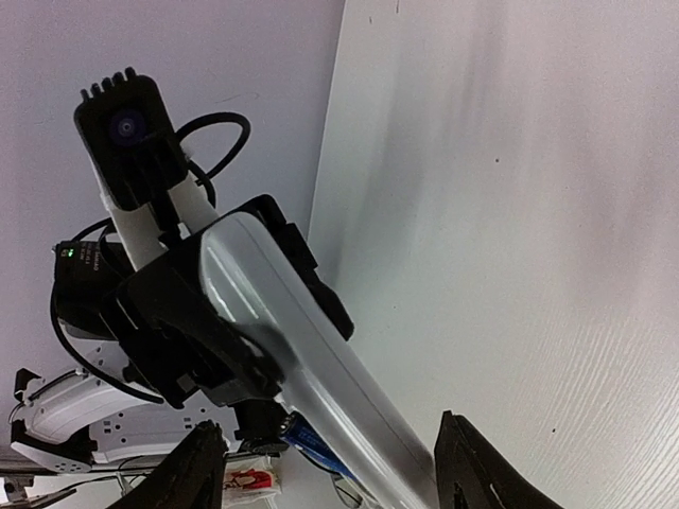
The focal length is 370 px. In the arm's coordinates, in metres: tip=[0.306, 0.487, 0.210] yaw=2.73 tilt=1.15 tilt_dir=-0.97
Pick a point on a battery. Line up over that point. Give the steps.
Battery: at (315, 441)
Where the gripper would land: (329, 441)
Error right in the picture ~ -0.006 m
Error up in the picture ~ -0.001 m
Picture right, in the arm's axes = (cos(yaw), sin(yaw)) = (cos(2.73), sin(2.73)) = (-0.916, 0.400)
Picture up, in the arm's axes = (-sin(yaw), cos(yaw)) = (-0.400, -0.916)
Move = error right * picture right + error up * picture up = -0.006 * (-0.916, 0.400) + (-0.001) * (-0.400, -0.916) = (0.006, -0.001) m
Goal = tip + move = (0.306, 0.487) + (0.006, -0.001) = (0.312, 0.486) m
Distance to move = sqrt(0.006**2 + (-0.001)**2) = 0.006 m
Already lined up (within 0.02 m)? 0.006 < 0.02, so yes
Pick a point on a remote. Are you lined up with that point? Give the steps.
Remote: at (302, 334)
Where the gripper would land: (329, 441)
Error right in the picture ~ 0.002 m
Error up in the picture ~ 0.033 m
Picture right, in the arm's axes = (cos(yaw), sin(yaw)) = (cos(2.73), sin(2.73)) = (-0.916, 0.400)
Picture up, in the arm's axes = (-sin(yaw), cos(yaw)) = (-0.400, -0.916)
Move = error right * picture right + error up * picture up = 0.002 * (-0.916, 0.400) + 0.033 * (-0.400, -0.916) = (-0.015, -0.029) m
Goal = tip + move = (0.306, 0.487) + (-0.015, -0.029) = (0.291, 0.458) m
Distance to move = sqrt((-0.015)**2 + (-0.029)**2) = 0.033 m
Lined up (within 0.02 m)? 0.033 >= 0.02, so no
